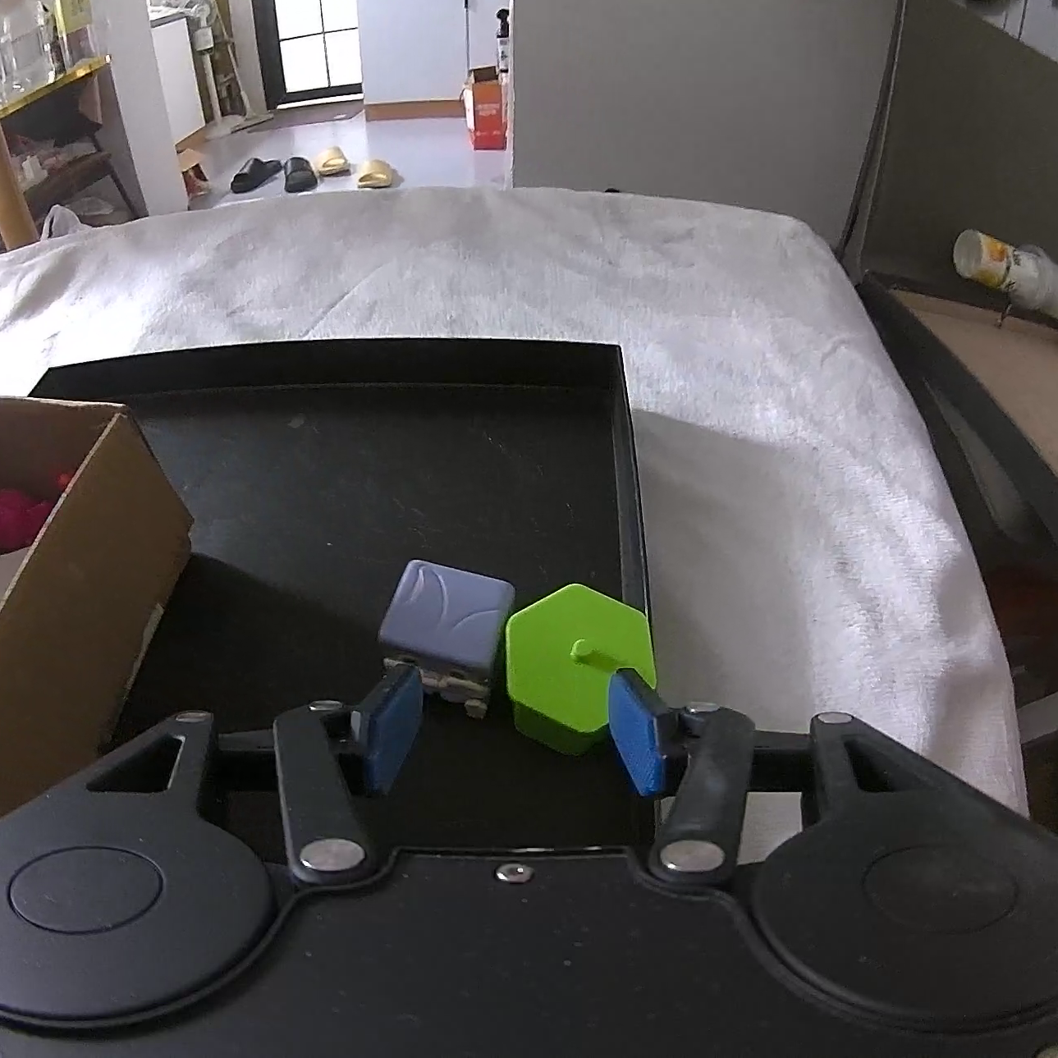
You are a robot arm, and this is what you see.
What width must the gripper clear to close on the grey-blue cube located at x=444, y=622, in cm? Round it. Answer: 5 cm
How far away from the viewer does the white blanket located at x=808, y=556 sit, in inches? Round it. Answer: 12 in
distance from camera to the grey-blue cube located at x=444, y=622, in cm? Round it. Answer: 23 cm
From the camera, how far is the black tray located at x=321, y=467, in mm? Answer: 336 mm
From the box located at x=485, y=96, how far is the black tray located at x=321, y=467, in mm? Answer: 2153 mm
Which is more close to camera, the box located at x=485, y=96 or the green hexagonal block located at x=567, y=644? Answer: the green hexagonal block
